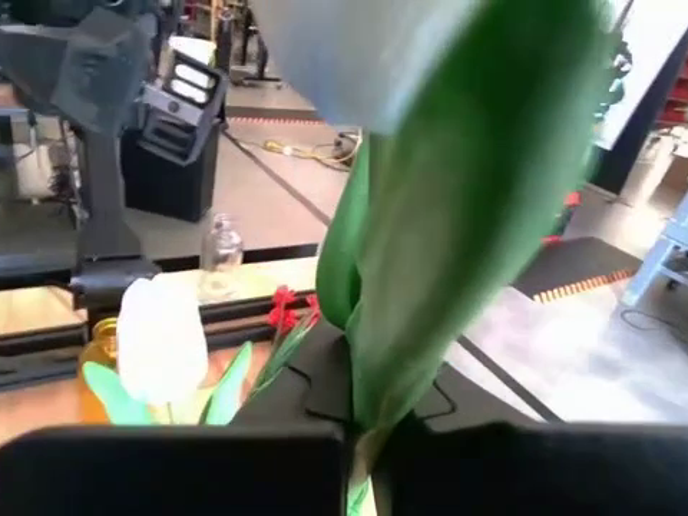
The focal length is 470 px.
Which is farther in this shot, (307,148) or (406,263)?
(307,148)

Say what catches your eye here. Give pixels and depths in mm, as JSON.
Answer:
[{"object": "white tulip", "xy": [443, 171], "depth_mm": 58}]

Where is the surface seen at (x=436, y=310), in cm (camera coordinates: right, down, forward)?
(1.2, 0.7, 6.5)

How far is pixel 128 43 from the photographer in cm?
21.5

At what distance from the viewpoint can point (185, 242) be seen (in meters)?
2.44

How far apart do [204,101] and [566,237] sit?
13.474 feet

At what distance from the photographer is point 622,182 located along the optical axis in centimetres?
500.1

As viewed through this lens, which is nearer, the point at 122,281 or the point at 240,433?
the point at 240,433

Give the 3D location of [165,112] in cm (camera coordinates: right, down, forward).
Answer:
(-9.9, -8.1, 24.9)

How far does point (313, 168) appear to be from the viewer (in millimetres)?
3966

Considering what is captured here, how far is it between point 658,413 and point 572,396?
1.261 feet

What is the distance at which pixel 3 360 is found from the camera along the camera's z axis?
1.558 ft

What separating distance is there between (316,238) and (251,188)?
2.503 feet

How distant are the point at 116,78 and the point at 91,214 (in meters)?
0.31

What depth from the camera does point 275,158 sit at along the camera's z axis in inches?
156.38

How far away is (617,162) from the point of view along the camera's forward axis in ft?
16.48

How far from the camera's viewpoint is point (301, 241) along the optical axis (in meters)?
2.80
